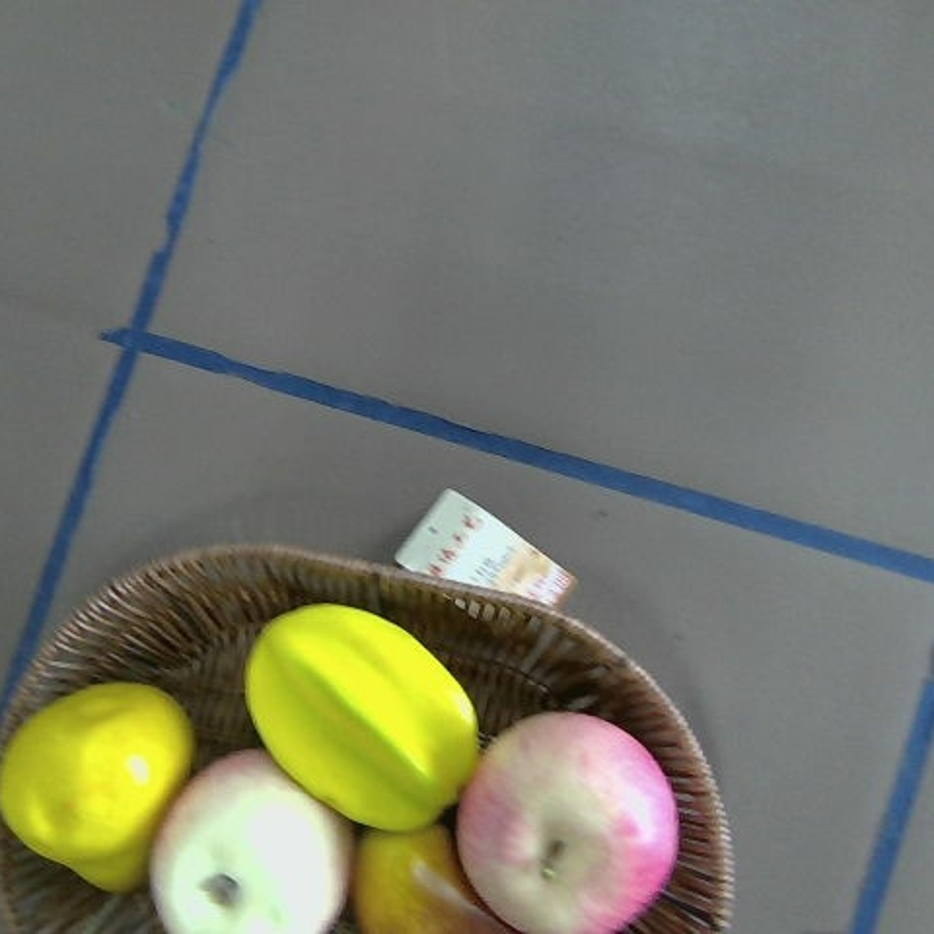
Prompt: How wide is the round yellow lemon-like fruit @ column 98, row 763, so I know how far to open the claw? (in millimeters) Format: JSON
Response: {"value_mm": 68}

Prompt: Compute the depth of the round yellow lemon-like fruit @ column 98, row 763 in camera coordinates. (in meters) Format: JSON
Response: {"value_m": 0.342}

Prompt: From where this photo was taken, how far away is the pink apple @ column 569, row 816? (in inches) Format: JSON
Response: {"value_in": 12.5}

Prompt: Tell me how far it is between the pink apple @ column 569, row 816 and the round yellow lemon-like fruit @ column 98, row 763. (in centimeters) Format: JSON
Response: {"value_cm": 17.7}

